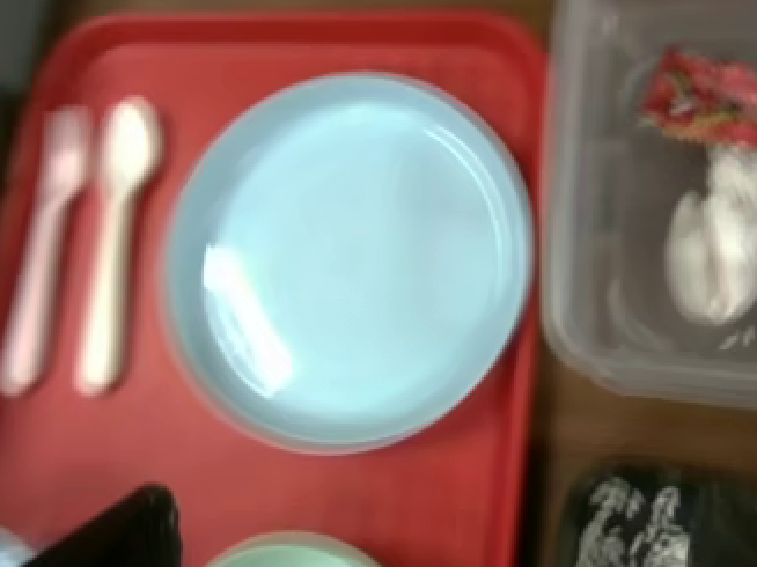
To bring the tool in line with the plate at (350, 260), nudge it left.
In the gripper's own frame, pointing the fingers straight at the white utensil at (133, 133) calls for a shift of 16.8 cm left and 4.4 cm down.
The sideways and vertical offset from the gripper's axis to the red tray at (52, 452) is 20.2 cm left and 19.1 cm down.
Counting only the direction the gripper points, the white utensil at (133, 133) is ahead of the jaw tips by 33.0 cm.
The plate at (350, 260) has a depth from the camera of 37.7 cm.
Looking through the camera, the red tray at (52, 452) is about 39.2 cm away.
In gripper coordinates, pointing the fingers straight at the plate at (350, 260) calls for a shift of 4.3 cm left and 9.2 cm down.
